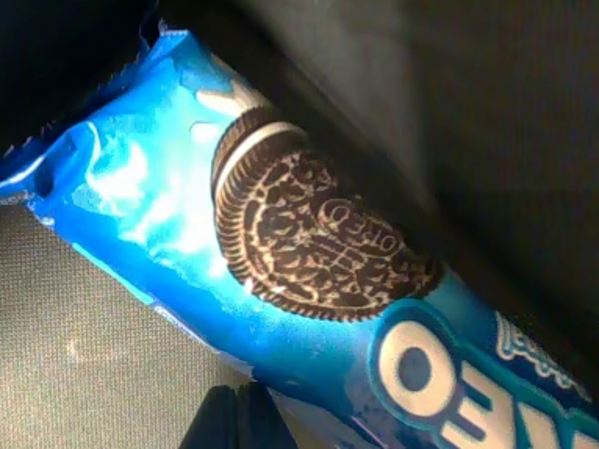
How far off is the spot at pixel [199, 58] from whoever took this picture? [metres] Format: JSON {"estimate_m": 0.088}
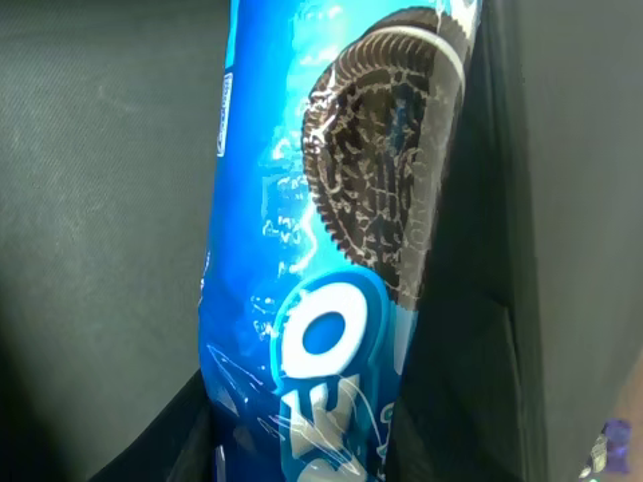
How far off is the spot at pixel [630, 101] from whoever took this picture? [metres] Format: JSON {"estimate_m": 0.212}
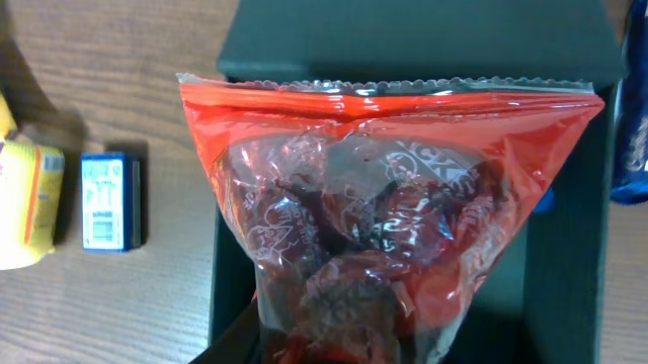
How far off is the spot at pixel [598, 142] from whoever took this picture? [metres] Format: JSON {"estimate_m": 0.160}
